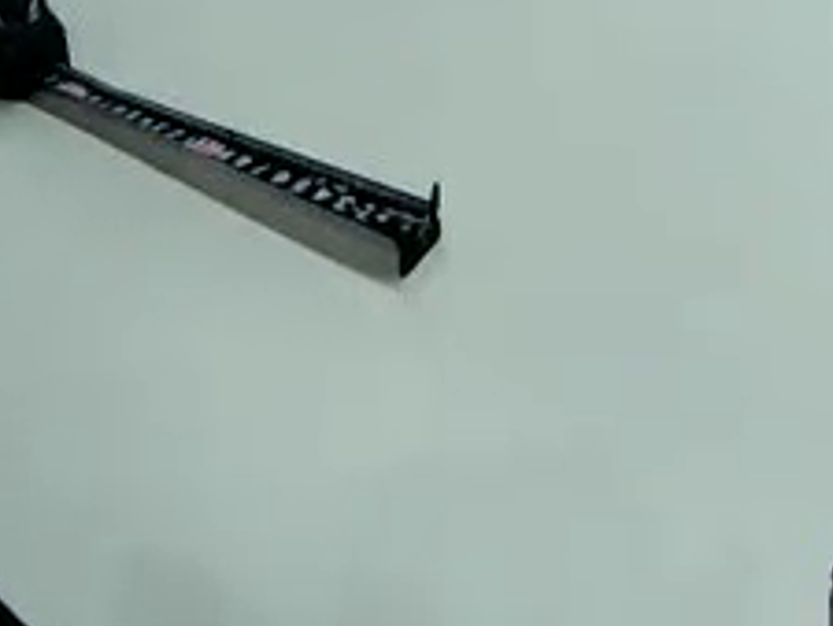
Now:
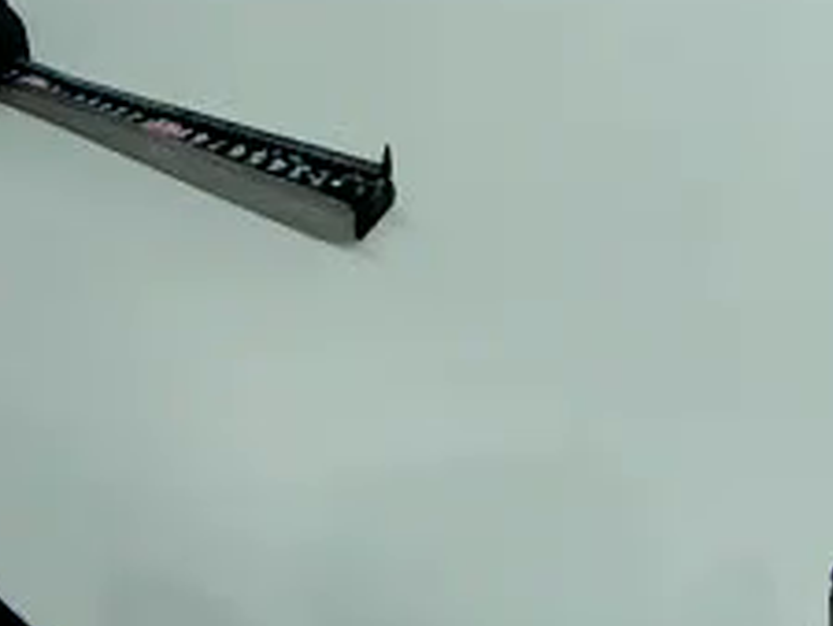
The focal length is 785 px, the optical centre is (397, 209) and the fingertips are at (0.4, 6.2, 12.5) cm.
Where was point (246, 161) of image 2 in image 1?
[289, 187]
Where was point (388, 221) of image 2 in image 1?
[432, 258]
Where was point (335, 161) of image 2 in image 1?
[381, 194]
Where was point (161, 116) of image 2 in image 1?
[203, 135]
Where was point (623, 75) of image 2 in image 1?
[667, 112]
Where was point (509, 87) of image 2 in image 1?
[554, 118]
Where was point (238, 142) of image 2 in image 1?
[282, 168]
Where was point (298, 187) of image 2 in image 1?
[341, 218]
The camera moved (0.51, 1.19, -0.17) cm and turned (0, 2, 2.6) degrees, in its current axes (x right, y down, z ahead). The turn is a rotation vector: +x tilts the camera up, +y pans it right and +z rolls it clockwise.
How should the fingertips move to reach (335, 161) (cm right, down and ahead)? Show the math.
Same point in image 1: (381, 194)
Lens distortion: small
With the camera's turn undone = (381, 194) rotated by (0, -2, -2.6) degrees = (353, 195)
Shift in y = 195 - 161 = 34 px
Pixels from centre = 195 - 209 = -14 px
Depth = (focal length · move down - pixels from centre · move ahead) / shift = (785 · 1.19 - (-14) · (-0.17)) / 34 = (934.15 - 2.38) / 34 = 931.77 / 34 = 27.4 cm
Right of the camera = (x - centre x) · depth / focal length = (335 - 397) · 27.4 / 785 = -2.2 cm
Down from the camera = (y - centre y) · depth / focal length = (161 - 209) · 27.4 / 785 = -1.7 cm
Offset = (right, down, depth) - fingertips = (-2.2, -1.7, 27.4) - (0.4, 6.2, 12.5) = (-2.6, -7.9, 14.9) cm
Between the fingers? no
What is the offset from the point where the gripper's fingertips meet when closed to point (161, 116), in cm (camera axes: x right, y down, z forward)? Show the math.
Same point in image 1: (203, 135)
Lens distortion: small
With the camera's turn undone = (203, 135) rotated by (0, -2, -2.6) degrees = (170, 144)
Shift in y = 144 - 116 = 28 px
Pixels from centre = 144 - 209 = -65 px
Depth = (focal length · move down - pixels from centre · move ahead) / shift = (785 · 1.19 - (-65) · (-0.17)) / 28 = (934.15 - 11.05) / 28 = 923.1 / 28 = 33.0 cm
Right of the camera ≈ -10.3 cm
Down from the camera ≈ -4.0 cm
Offset = (right, down, depth) - fingertips = (-10.3, -4.0, 33.0) - (0.4, 6.2, 12.5) = (-10.7, -10.2, 20.5) cm
Between the fingers? no
